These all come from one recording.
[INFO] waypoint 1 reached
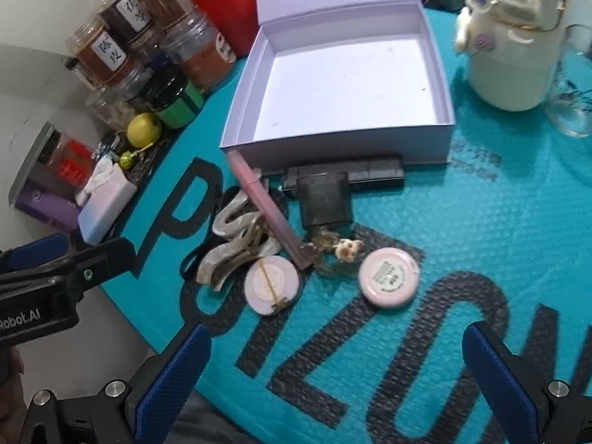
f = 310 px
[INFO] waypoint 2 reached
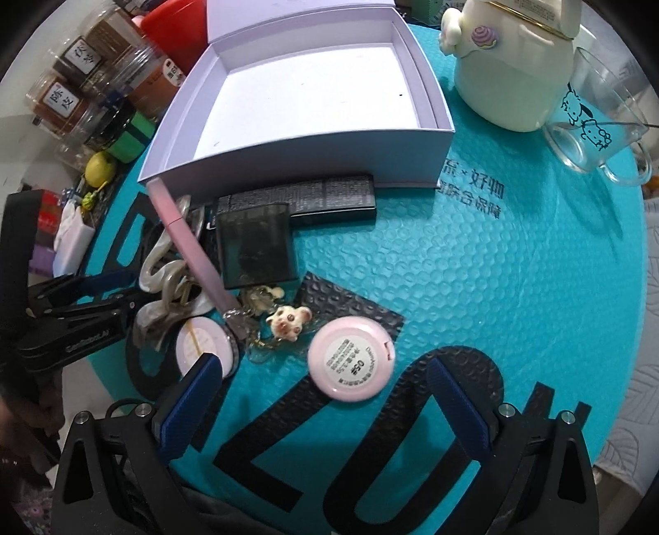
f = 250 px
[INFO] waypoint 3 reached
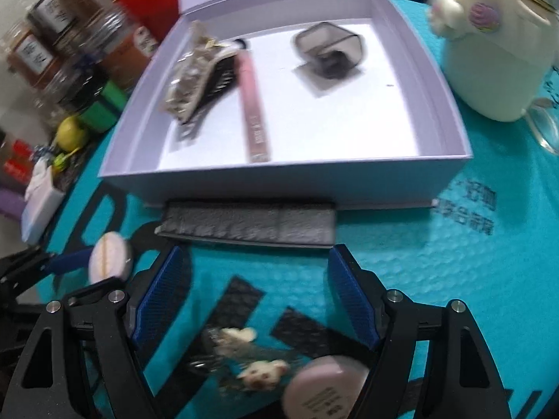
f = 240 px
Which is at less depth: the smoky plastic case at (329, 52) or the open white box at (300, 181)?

the open white box

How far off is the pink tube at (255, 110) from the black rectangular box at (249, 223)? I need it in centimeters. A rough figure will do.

approx. 9 centimeters

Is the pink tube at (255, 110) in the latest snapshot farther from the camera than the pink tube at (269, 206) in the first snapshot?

no

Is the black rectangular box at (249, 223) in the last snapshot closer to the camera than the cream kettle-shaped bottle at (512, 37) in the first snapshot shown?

yes

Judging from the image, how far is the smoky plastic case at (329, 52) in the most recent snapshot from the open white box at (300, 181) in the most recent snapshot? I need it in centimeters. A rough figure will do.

approx. 11 centimeters

